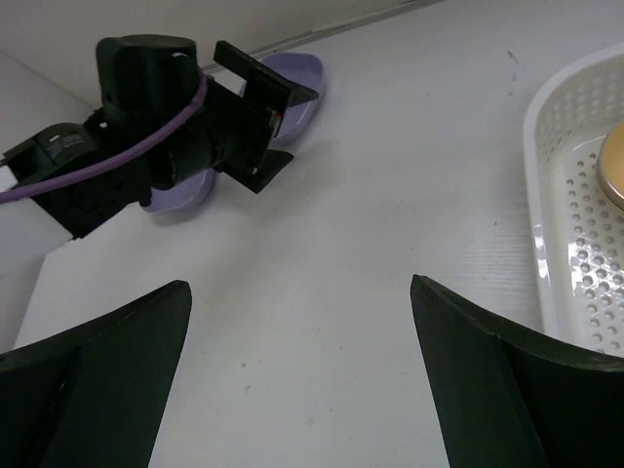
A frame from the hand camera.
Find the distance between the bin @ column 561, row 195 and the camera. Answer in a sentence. The range from the camera to the bin @ column 561, row 195 is 35.6 cm.
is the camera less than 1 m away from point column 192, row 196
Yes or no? yes
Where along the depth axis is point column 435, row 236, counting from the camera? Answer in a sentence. Point column 435, row 236 has a depth from the camera of 40.4 cm.
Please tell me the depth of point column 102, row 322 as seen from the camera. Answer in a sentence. Point column 102, row 322 sits 9.9 cm from the camera.
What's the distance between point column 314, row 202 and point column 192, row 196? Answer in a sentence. The direct distance between point column 314, row 202 and point column 192, row 196 works out to 22.1 cm.
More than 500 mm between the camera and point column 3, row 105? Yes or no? yes
